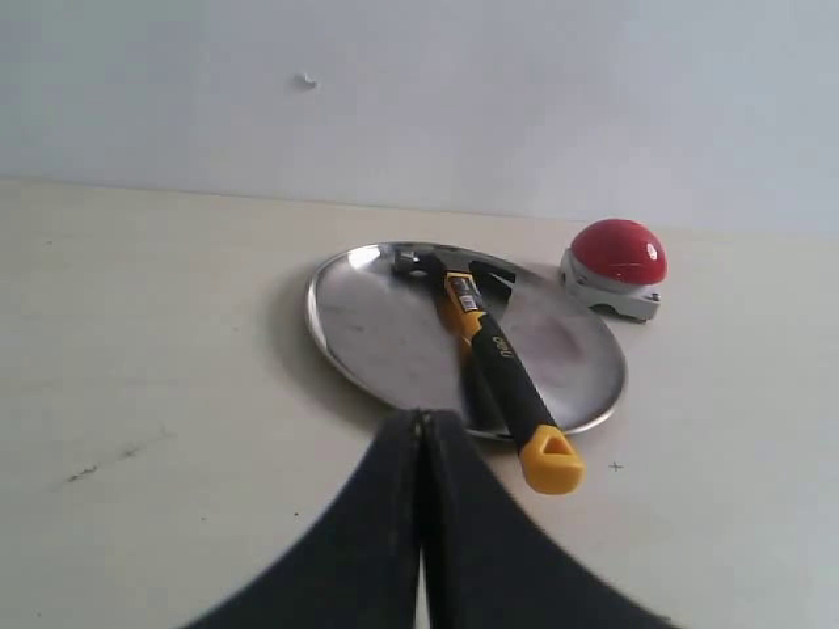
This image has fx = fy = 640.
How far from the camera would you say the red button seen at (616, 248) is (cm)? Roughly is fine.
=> 60 centimetres
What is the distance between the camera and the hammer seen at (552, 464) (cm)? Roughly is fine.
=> 35 centimetres
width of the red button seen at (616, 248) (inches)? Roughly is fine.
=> 3 inches
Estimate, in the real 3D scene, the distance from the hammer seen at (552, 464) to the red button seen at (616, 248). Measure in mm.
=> 303 millimetres
